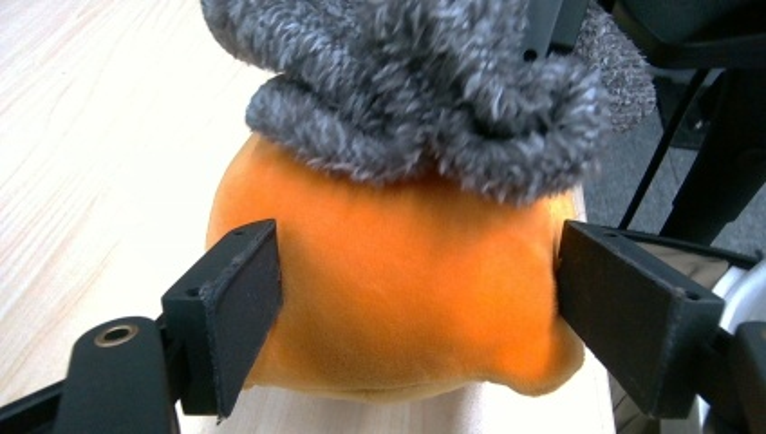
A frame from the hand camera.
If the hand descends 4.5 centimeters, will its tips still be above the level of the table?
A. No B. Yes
B
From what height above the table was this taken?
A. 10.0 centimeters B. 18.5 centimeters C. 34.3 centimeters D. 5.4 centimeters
B
